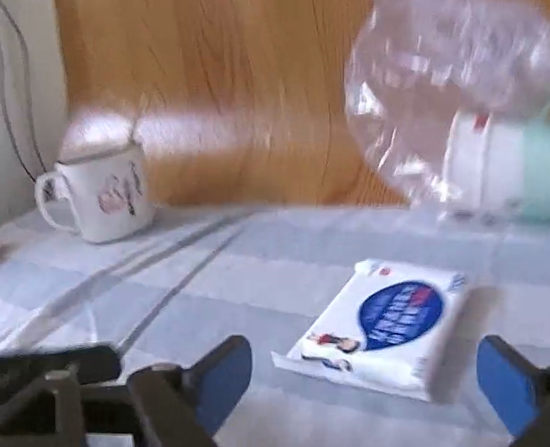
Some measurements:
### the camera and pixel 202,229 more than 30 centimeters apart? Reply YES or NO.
YES.

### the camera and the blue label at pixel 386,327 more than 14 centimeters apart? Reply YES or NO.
YES.

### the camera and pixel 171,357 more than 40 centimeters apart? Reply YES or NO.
NO.

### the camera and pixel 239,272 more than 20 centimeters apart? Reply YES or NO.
YES.

